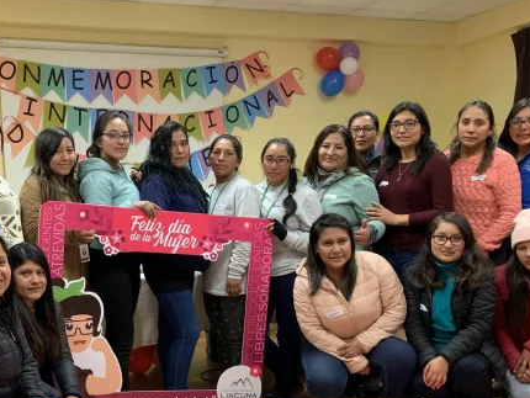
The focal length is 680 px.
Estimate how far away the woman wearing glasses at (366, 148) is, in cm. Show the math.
Endpoints: (368, 110), (373, 179)
Real size ≈ 38.7 cm
Size in pixels = √((373 - 368)² + (179 - 110)²) = 69 px
Depth = focal length · real size / size in pixels = 680 · 38.7 / 69 = 381.4 cm
